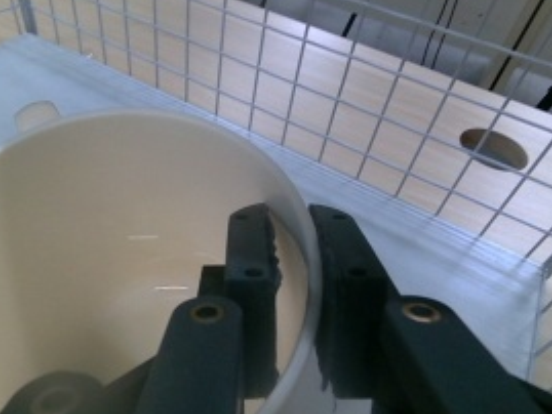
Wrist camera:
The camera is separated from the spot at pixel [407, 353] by 62 millimetres.
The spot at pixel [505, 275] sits 237 millimetres from the camera.
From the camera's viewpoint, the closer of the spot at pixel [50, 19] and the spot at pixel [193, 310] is the spot at pixel [193, 310].
